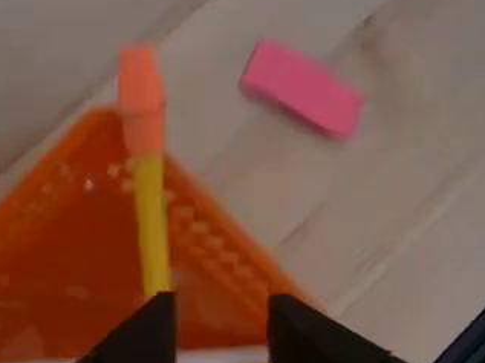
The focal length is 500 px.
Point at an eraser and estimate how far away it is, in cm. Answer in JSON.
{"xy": [288, 77], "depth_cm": 21.1}
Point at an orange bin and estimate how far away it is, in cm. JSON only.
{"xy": [32, 290], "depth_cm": 18.7}
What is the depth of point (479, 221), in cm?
27.0
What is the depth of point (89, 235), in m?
0.190
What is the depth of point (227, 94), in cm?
20.9
